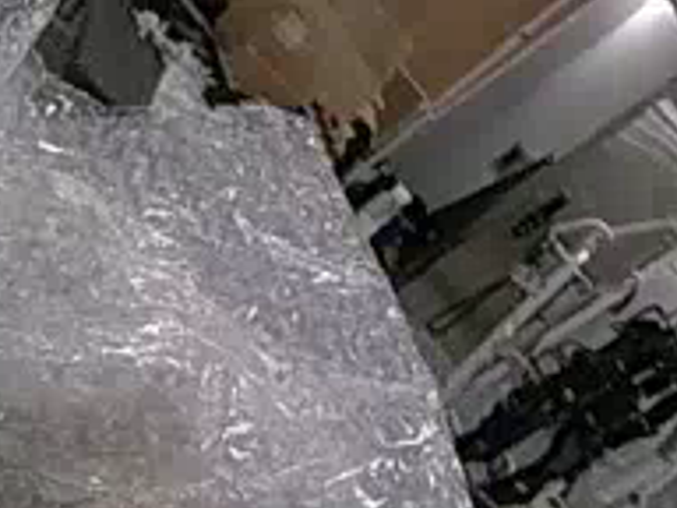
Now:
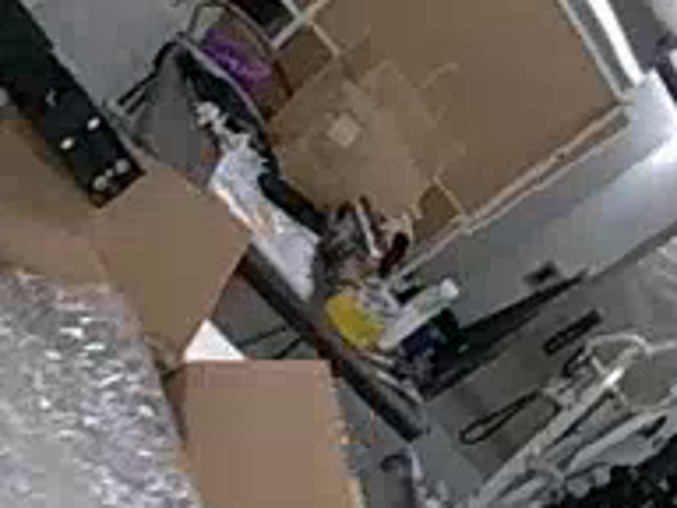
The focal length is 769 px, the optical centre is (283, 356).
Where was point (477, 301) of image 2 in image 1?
[444, 189]
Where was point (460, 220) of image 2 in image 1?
[425, 107]
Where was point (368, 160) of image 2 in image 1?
[318, 59]
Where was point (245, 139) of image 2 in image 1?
[188, 48]
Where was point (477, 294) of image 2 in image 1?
[443, 182]
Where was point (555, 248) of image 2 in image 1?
[522, 130]
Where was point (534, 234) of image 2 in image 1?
[499, 117]
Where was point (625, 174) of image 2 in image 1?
[592, 50]
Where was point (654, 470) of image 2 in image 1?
[612, 354]
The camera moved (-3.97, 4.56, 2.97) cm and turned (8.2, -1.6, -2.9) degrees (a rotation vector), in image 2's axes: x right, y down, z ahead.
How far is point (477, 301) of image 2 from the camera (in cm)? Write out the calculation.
Match in image 1: (444, 189)
Lens distortion: small
With the camera's turn undone = (444, 189) rotated by (-8.2, 1.6, 2.9) degrees = (469, 310)
Shift in y = 310 - 301 = 9 px, too small to triangulate
Estimated depth ≈ 535.2 cm
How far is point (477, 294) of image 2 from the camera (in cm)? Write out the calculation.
Match in image 1: (443, 182)
Lens distortion: small
With the camera's turn undone = (443, 182) rotated by (-8.2, 1.6, 2.9) degrees = (468, 303)
Shift in x = 468 - 477 = -9 px, too small to triangulate
Estimated depth ≈ 533.5 cm
